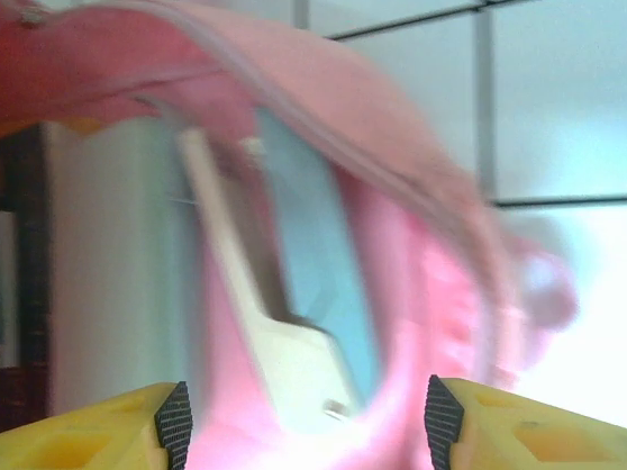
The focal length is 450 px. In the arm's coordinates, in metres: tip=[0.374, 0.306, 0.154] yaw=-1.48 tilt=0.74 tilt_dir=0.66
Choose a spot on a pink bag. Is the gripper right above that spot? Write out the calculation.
Pink bag: at (444, 332)
Where the gripper would land: (424, 348)
Error right in the picture: about 0.010 m
Error up in the picture: about 0.007 m
Picture right, in the arm's axes = (cos(yaw), sin(yaw)) = (cos(-1.48), sin(-1.48)) = (0.091, -0.996)
Picture up, in the arm's axes = (-sin(yaw), cos(yaw)) = (0.996, 0.091)
Move = error right * picture right + error up * picture up = 0.010 * (0.091, -0.996) + 0.007 * (0.996, 0.091) = (0.008, -0.009) m
New position = tip + move = (0.374, 0.306) + (0.008, -0.009) = (0.382, 0.297) m
Distance to move = sqrt(0.008^2 + (-0.009)^2) = 0.012 m
Lined up (within 0.02 m)? 0.012 < 0.02, so yes
